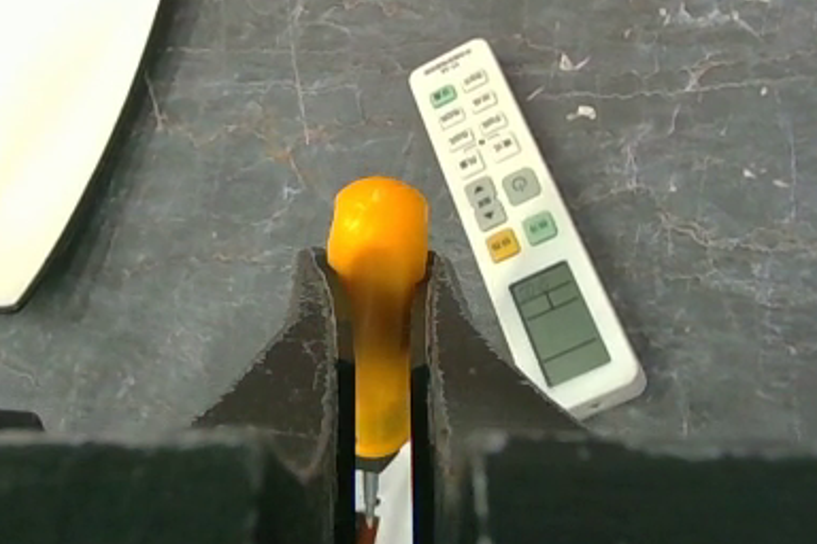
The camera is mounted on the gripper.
would the remote control at (560, 326) be more than 0.02 meters across
a. No
b. Yes
Answer: b.
Camera distance of the remote control at (560, 326)?
a. 0.90 meters
b. 0.27 meters
c. 0.49 meters
Answer: b.
distance from camera to the orange-handled screwdriver at (375, 247)?
a. 0.13 meters
b. 0.28 meters
Answer: a.
